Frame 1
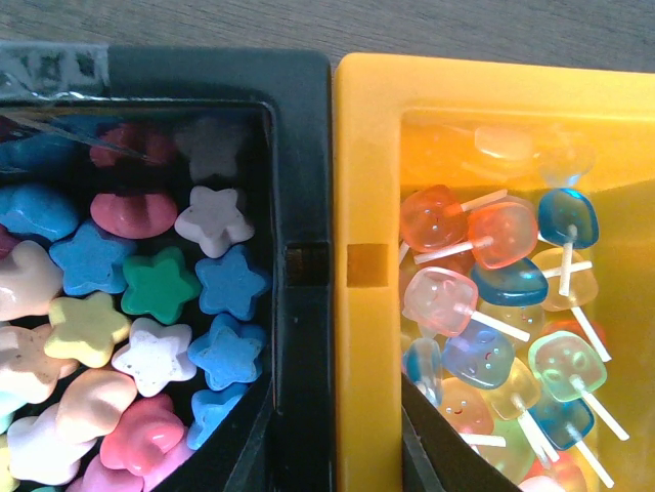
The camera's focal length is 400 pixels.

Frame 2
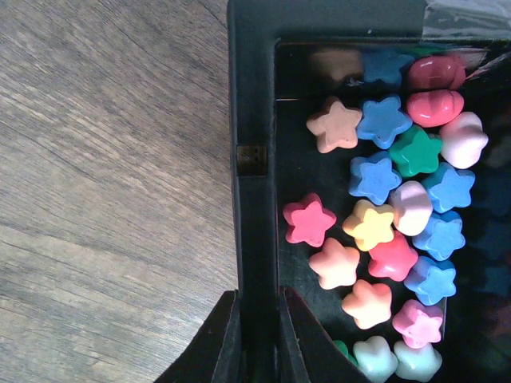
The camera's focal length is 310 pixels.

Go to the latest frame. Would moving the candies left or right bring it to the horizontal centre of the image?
left
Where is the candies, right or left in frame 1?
left
